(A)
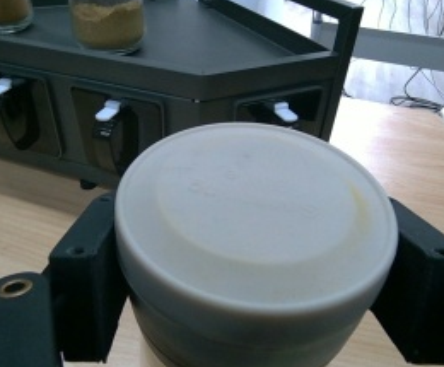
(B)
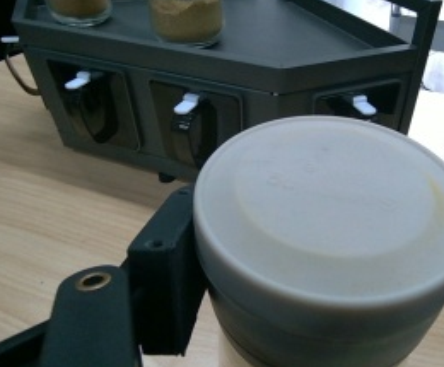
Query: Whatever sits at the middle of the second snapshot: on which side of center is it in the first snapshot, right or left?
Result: left
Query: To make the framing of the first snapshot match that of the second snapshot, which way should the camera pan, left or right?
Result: left
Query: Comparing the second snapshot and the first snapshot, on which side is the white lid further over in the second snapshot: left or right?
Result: right
